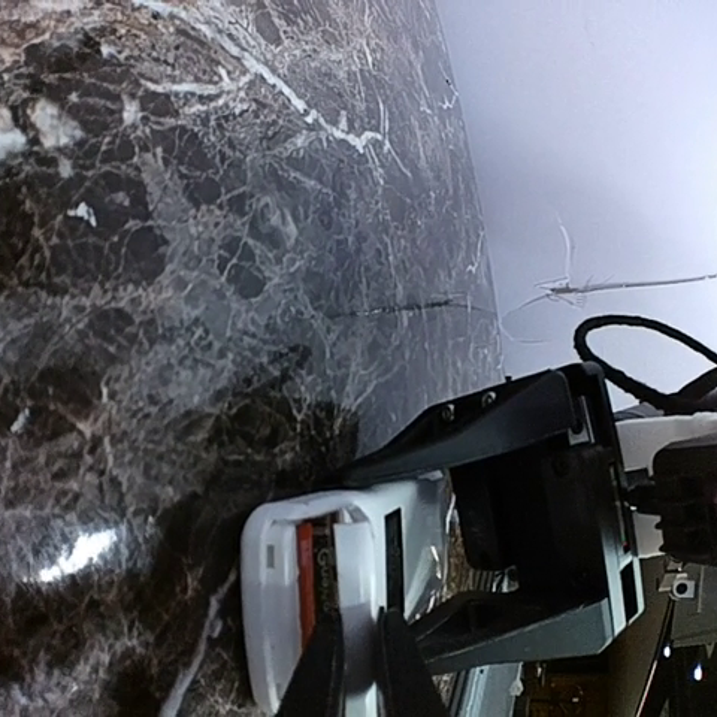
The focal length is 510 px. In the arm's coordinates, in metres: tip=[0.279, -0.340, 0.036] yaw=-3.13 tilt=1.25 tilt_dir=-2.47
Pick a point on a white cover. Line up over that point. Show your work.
White cover: at (362, 577)
Where the gripper would land: (276, 619)
Offset right in the image ~ -0.002 m
Offset up in the image ~ 0.012 m
Image right, in the arm's axes = (cos(yaw), sin(yaw)) = (cos(-3.13), sin(-3.13)) = (-1.000, -0.012)
Image up, in the arm's axes = (-sin(yaw), cos(yaw)) = (0.012, -1.000)
Move = offset right * image right + offset up * image up = -0.002 * (-1.000, -0.012) + 0.012 * (0.012, -1.000) = (0.002, -0.012) m
Goal = tip + move = (0.279, -0.340) + (0.002, -0.012) = (0.281, -0.352) m
Length of the move = sqrt(0.002**2 + (-0.012)**2) = 0.012 m
Lined up to begin with (within 0.02 m)? 0.012 < 0.02, so yes
